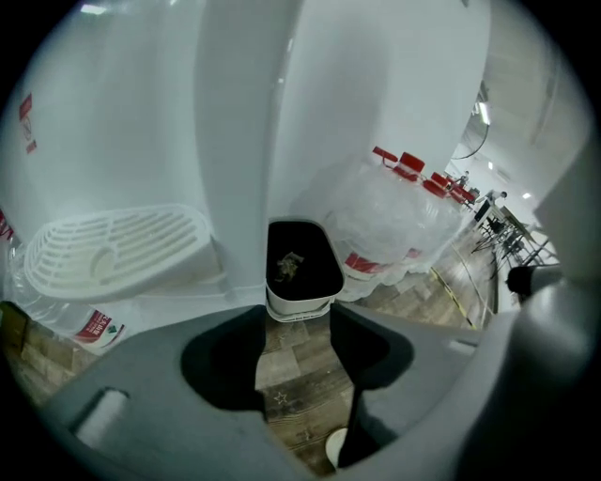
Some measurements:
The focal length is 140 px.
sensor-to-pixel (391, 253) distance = 32.0cm
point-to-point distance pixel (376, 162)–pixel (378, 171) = 5.5cm
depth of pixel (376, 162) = 35.4cm
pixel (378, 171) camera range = 32.3cm
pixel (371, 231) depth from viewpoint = 29.1cm
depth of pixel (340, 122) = 29.3cm
